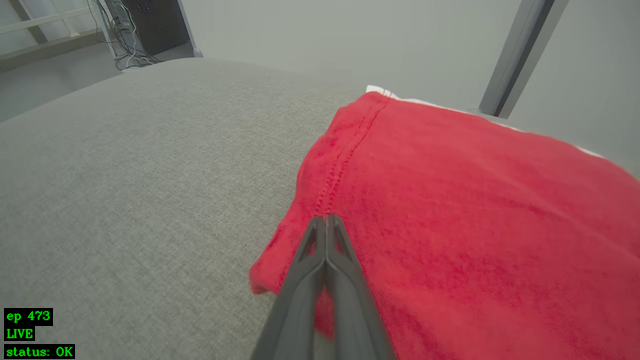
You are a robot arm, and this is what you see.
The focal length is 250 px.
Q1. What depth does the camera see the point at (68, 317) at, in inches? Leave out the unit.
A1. 4.5

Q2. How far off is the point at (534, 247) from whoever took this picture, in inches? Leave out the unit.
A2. 3.0

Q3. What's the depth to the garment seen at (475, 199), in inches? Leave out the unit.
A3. 3.5

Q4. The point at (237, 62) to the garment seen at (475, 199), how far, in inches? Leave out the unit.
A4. 16.7

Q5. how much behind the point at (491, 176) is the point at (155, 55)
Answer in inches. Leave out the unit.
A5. 61.4

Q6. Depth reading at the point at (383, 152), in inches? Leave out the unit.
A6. 4.4

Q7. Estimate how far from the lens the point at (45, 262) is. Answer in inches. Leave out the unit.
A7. 5.3

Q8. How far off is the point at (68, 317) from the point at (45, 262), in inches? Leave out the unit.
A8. 1.8

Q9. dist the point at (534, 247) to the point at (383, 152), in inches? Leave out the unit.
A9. 2.5

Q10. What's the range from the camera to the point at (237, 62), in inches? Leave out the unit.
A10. 15.6

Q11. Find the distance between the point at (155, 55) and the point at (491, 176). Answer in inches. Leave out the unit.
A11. 86.5

